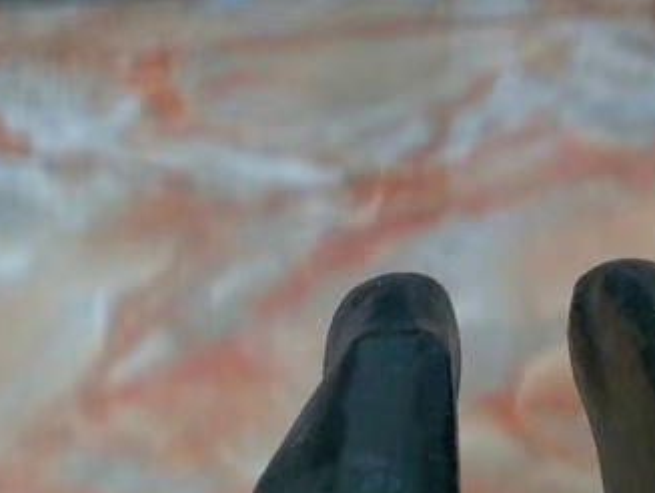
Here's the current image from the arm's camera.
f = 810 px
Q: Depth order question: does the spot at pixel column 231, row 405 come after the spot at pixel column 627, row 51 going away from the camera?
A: No.
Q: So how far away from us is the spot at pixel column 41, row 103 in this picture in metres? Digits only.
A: 0.510
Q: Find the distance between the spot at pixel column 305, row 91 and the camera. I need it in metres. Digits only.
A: 0.499
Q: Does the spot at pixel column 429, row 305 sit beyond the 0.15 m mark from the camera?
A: No.
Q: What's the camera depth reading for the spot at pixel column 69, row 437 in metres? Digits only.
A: 0.253
